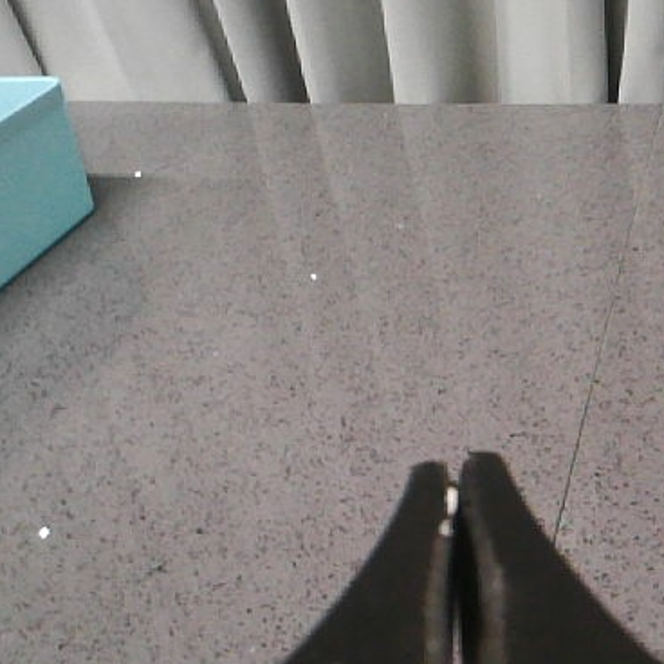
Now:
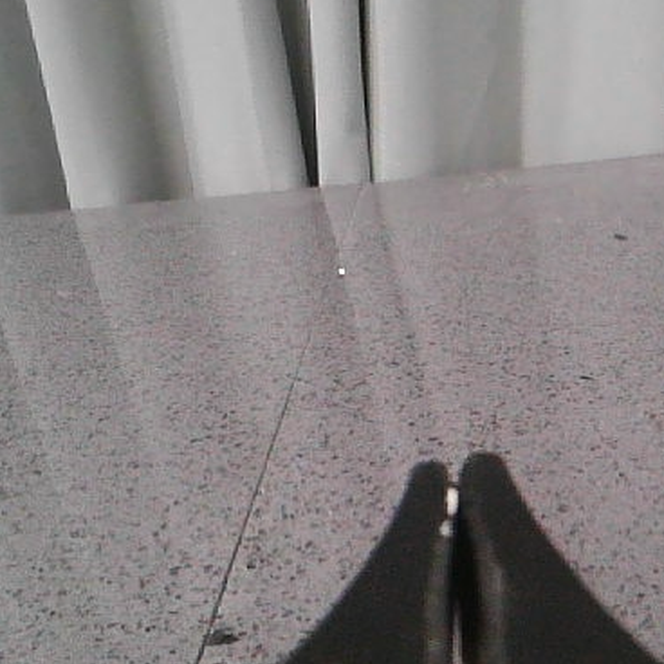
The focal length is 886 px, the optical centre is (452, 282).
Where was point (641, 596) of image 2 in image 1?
out of view
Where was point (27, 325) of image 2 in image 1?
[372, 259]
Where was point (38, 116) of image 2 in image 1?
[370, 8]
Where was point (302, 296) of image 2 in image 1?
[600, 270]
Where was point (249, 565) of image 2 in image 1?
hidden
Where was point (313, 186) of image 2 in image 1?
[612, 103]
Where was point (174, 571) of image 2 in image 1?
hidden
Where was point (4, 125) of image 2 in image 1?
[341, 17]
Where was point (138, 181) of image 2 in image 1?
[451, 79]
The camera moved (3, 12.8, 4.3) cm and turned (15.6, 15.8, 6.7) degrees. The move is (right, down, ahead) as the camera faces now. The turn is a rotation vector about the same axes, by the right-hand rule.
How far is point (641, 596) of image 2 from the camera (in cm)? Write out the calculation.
Same point in image 1: out of view, so can't triangulate
Depth: about 24.2 cm
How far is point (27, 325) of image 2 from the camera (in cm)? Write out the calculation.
Same point in image 1: (372, 259)
Lens distortion: small
Corrected for the turn = (372, 259) rotated by (-15.6, -15.8, -6.7) degrees = (117, 539)
Parallax in y = 539 - 325 = 214 px
Pixels from centre = 539 - 282 = 257 px
Depth = (focal length * move down - pixels from centre * move ahead) / parallax = (886 * 12.8 - 257 * 4.3) / 214 = (11340.8 - 1105.1) / 214 = 10235.7 / 214 = 47.8 cm
